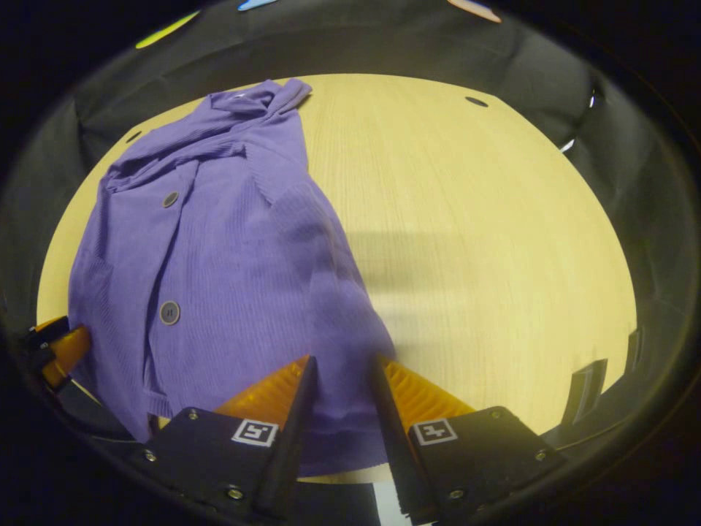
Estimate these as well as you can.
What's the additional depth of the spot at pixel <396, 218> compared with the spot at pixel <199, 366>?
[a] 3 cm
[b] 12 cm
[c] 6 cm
c
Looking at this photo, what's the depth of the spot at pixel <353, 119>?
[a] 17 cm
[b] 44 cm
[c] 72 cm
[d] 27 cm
d
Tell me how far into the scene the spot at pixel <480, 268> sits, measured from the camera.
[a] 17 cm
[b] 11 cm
a
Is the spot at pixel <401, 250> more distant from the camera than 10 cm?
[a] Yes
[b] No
a
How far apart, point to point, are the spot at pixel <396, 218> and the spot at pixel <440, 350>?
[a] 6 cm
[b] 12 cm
b
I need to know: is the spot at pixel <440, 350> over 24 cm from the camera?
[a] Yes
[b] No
b
